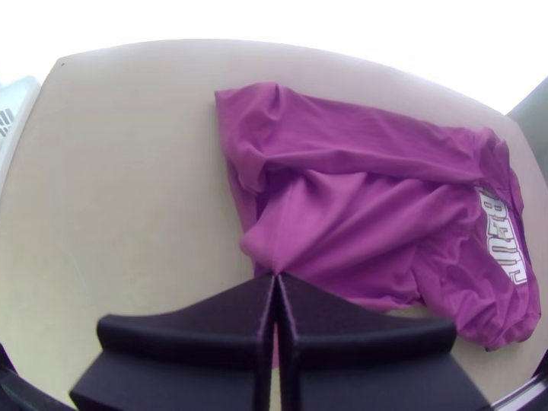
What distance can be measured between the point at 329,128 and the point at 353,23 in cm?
25.7

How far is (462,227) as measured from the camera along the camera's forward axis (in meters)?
0.27

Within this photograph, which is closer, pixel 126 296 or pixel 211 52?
pixel 126 296

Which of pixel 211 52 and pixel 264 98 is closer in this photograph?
pixel 264 98

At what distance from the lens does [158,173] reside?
0.23 metres

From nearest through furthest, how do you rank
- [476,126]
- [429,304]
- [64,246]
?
[64,246], [429,304], [476,126]

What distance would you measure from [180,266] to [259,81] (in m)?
0.24

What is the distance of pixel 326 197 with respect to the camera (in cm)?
22.7

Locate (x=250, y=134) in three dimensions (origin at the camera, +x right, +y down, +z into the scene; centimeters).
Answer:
(-2.1, -6.6, 23.5)

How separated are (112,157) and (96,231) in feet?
0.26

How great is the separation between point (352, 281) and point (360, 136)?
0.17m

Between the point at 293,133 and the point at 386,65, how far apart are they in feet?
1.00

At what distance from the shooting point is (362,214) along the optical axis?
0.23m

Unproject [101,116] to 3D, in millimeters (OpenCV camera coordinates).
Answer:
(-199, -104, 244)

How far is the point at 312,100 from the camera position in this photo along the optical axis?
0.30 m

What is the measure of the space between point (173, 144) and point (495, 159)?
1.723 ft

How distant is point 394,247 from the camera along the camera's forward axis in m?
0.23

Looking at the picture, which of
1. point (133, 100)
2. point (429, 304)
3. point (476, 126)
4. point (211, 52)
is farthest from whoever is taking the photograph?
point (476, 126)

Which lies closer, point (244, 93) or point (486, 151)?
point (244, 93)

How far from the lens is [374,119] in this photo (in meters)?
0.31

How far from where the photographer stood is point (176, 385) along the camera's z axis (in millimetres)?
33

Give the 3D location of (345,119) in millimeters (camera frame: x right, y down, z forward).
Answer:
(89, -108, 305)

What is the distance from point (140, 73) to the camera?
28.0 cm
